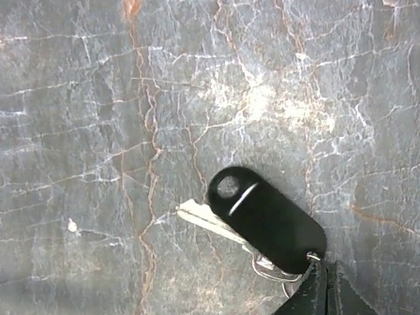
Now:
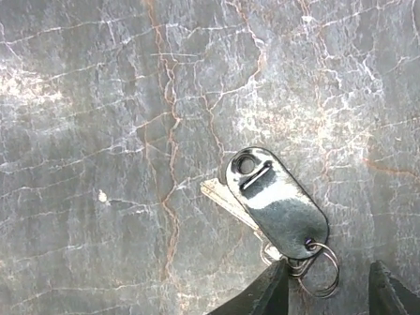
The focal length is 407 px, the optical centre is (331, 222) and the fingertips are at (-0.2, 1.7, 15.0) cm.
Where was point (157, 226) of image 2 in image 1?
[132, 260]
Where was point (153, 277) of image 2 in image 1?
[126, 312]
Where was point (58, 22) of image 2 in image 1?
[24, 30]
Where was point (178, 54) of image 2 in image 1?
[161, 81]
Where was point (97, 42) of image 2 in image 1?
[69, 58]
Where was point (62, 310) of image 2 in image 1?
out of view
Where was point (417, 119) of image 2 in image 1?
[405, 169]
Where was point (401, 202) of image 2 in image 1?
[384, 251]
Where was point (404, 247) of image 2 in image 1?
[384, 294]
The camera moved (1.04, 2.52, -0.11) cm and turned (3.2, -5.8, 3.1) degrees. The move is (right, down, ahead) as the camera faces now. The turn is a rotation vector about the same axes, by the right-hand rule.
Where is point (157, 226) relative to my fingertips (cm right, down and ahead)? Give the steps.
Match in image 1: (132, 260)
Lens distortion: small
Without the rotation = (132, 260) rotated by (-3.2, 5.8, -3.1) degrees = (182, 290)
Disparity in y = 290 - 226 = 64 px
Pixels from centre = 290 - 222 = 68 px
Depth = (focal length * move down - pixels from centre * move ahead) / disparity = (407 * 2.52 - 68 * (-0.11)) / 64 = (1025.64 - (-7.48)) / 64 = 1033.12 / 64 = 16.1 cm
Right of the camera = (x - centre x) * depth / focal length = (157 - 331) * 16.1 / 407 = -6.9 cm
Down from the camera = (y - centre y) * depth / focal length = (226 - 222) * 16.1 / 407 = 0.2 cm
From the fingertips = (right, down, depth) - fingertips = (-6.9, 0.2, 16.1) - (-0.2, 1.7, 15.0) = (-6.7, -1.5, 1.1) cm
Is that point where the fingertips would close? no
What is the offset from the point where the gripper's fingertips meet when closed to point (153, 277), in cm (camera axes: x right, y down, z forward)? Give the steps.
Match in image 1: (126, 312)
Lens distortion: small
Without the rotation = (126, 312) rotated by (-3.2, 5.8, -3.1) degrees = (178, 341)
Disparity in y = 341 - 277 = 64 px
Pixels from centre = 341 - 222 = 119 px
Depth = (focal length * move down - pixels from centre * move ahead) / disparity = (407 * 2.52 - 119 * (-0.11)) / 64 = (1025.64 - (-13.09)) / 64 = 1038.73 / 64 = 16.2 cm
Right of the camera = (x - centre x) * depth / focal length = (153 - 331) * 16.2 / 407 = -7.1 cm
Down from the camera = (y - centre y) * depth / focal length = (277 - 222) * 16.2 / 407 = 2.2 cm
From the fingertips = (right, down, depth) - fingertips = (-7.1, 2.2, 16.2) - (-0.2, 1.7, 15.0) = (-6.9, 0.5, 1.2) cm
Is that point where the fingertips would close? no
